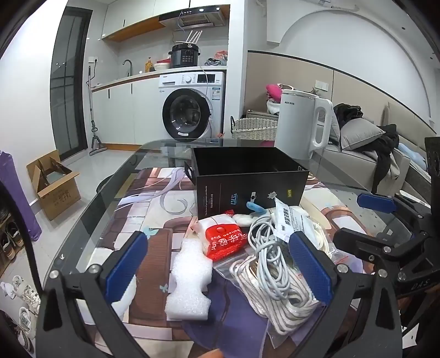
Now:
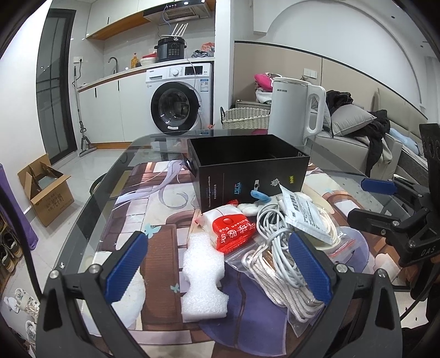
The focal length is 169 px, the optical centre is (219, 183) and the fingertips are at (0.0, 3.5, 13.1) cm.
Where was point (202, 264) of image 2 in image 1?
[191, 268]
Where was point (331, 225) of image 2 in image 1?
[324, 241]
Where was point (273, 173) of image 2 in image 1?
[270, 186]
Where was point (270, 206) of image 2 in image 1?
[264, 218]
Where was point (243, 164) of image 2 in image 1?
[240, 176]
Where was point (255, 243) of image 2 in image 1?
[245, 253]
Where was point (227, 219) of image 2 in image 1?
[220, 227]
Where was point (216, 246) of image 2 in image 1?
[206, 252]
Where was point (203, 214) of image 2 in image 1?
[198, 221]
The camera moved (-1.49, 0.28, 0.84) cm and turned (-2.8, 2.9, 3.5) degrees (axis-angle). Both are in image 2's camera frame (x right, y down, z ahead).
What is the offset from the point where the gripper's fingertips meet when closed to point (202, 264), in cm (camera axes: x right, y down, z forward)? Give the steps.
In image 1: (191, 268)
Lens distortion: too large to triangulate
Estimated depth ~ 14.2 cm
Right of the camera ~ -1.5 cm
Down from the camera ~ 7.4 cm
Offset = (right, down, depth) - fingertips = (-1.5, 7.4, 14.2) - (0.0, 3.5, 13.1) = (-1.5, 3.9, 1.1) cm
Between the fingers? no
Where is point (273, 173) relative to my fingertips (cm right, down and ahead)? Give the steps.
In image 1: (270, 186)
Lens distortion: small
Without the rotation = (270, 186) rotated by (2.8, -2.9, -3.5) degrees = (261, 175)
Parallax in x = 261 - 273 = -12 px
Pixels from centre = 261 - 219 = 42 px
Depth = (focal length * move right - pixels from centre * move ahead) / parallax = (169 * (-1.49) - 42 * 0.84) / (-12) = (-251.81 - 35.28) / (-12) = -287.09 / (-12) = 23.9 cm
Right of the camera ~ 7.9 cm
Down from the camera ~ -1.4 cm
Offset = (right, down, depth) - fingertips = (7.9, -1.4, 23.9) - (0.0, 3.5, 13.1) = (7.9, -4.9, 10.8) cm
Between the fingers? no
